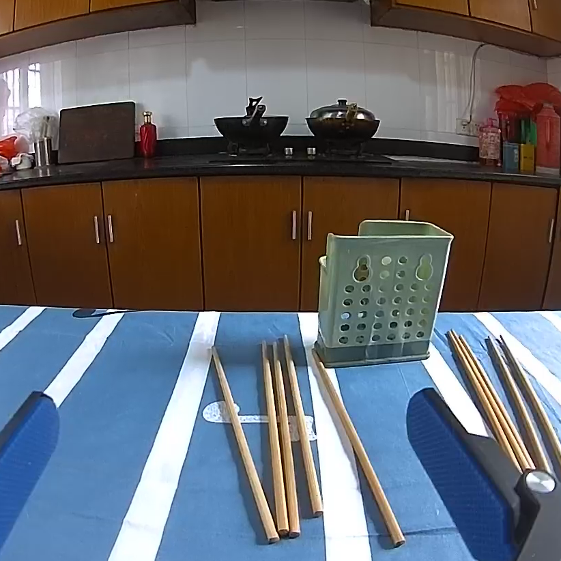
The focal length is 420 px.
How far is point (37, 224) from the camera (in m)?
1.59
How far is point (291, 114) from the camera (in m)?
1.93
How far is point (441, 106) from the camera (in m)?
1.85
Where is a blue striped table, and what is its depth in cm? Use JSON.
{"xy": [101, 517], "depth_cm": 24.0}
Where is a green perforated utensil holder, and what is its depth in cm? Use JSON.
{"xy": [381, 295], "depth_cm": 40.3}
